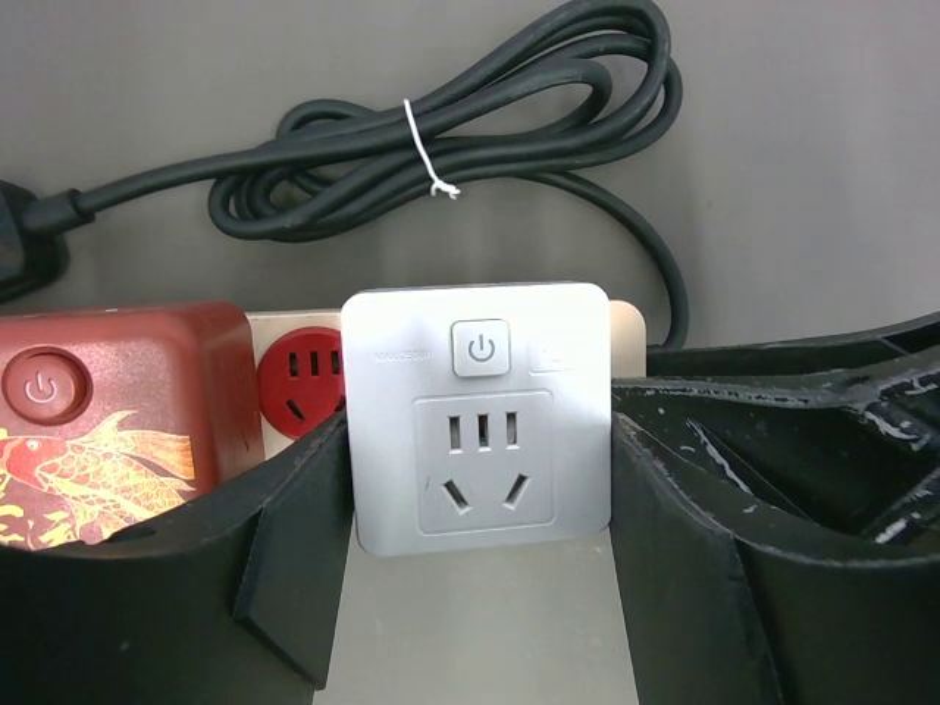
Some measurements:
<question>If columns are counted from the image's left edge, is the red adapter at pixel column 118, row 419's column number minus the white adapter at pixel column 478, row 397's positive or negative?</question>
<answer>negative</answer>
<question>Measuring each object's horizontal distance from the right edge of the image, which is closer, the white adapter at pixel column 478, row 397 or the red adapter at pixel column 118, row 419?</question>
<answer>the white adapter</answer>
